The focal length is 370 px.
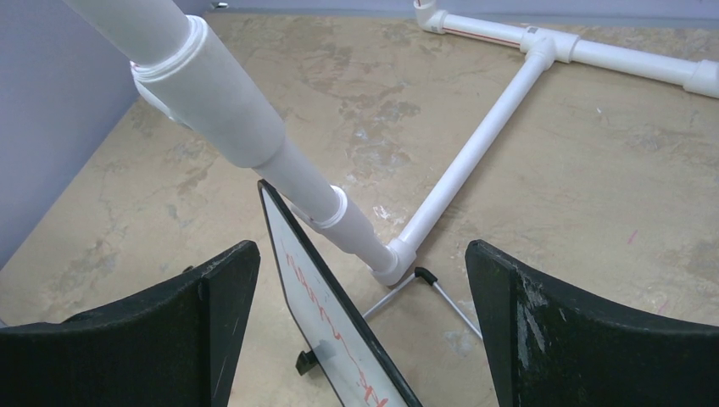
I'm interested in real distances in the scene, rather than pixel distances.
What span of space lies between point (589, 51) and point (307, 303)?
44.3 centimetres

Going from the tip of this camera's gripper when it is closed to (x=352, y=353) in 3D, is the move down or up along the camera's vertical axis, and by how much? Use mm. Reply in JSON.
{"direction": "down", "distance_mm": 62}

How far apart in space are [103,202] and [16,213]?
16.5 cm

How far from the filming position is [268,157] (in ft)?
0.59

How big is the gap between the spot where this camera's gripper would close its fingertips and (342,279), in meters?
0.29

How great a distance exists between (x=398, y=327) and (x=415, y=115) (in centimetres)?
28.5

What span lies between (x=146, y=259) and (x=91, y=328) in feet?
1.83

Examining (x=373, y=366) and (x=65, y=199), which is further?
(x=65, y=199)

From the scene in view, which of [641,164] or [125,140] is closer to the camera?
[641,164]

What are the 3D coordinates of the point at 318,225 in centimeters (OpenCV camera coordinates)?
(-3.3, 1.1, 25.6)

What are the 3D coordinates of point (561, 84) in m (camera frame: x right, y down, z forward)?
(0.248, -0.158, 0.463)

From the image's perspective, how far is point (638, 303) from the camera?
1.096 ft

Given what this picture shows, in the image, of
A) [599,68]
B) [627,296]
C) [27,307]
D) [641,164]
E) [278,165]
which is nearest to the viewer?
[278,165]

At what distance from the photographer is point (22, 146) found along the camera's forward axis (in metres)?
0.63

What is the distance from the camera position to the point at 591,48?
0.44 metres

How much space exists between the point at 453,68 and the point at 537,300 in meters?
0.50

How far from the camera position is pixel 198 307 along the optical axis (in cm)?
9.6

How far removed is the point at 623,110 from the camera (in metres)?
0.42

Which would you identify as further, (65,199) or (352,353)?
(65,199)

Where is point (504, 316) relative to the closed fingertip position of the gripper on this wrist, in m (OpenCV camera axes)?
(0.043, 0.006, -0.039)

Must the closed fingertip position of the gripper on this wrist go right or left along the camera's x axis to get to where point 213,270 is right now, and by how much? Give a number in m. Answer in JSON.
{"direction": "left", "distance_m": 0.042}

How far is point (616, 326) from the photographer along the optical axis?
2.51 inches

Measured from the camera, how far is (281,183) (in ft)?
0.67

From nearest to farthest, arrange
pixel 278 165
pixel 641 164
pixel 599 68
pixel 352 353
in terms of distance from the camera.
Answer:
pixel 278 165, pixel 352 353, pixel 641 164, pixel 599 68

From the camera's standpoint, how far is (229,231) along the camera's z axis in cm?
51.9

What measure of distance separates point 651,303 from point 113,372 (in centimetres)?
40.9

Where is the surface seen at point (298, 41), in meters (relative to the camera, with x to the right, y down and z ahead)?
(-0.124, -0.306, 0.672)
